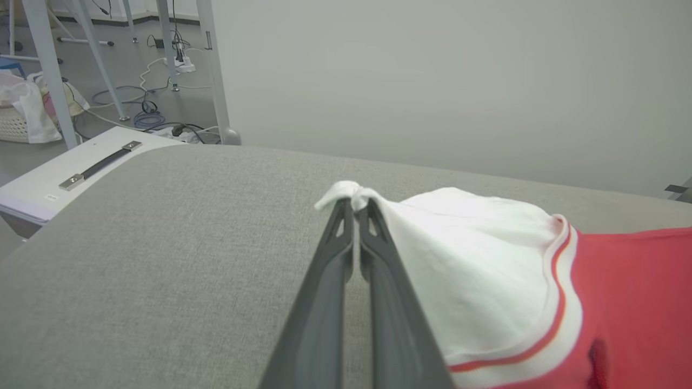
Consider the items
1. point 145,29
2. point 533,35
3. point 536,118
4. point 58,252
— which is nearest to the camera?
point 58,252

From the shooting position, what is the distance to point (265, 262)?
23.6 centimetres

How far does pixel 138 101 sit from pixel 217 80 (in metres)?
1.007

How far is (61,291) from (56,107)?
0.918 meters

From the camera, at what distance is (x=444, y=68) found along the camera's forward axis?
509 mm

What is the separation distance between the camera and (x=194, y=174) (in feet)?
1.081

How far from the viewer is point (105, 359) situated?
0.168 meters

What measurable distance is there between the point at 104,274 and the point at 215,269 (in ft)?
0.306

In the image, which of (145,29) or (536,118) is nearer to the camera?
(536,118)

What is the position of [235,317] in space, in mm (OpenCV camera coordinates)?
(-83, 101, 198)

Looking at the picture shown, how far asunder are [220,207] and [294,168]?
0.370 ft

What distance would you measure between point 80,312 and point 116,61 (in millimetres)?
2179

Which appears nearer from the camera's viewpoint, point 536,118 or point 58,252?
point 58,252

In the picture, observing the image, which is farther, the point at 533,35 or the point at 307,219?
the point at 533,35

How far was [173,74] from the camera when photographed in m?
1.516

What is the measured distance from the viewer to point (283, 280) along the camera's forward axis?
224 mm

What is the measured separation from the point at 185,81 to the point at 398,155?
1.470 metres

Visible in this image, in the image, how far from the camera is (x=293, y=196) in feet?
1.010

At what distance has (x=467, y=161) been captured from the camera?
634 mm

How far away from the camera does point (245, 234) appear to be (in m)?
0.258

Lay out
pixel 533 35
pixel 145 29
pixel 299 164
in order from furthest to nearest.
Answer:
pixel 145 29, pixel 533 35, pixel 299 164

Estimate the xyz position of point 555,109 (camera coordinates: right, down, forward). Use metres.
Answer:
(0.439, -0.158, 0.537)

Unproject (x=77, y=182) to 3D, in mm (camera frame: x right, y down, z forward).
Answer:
(-583, -6, 550)
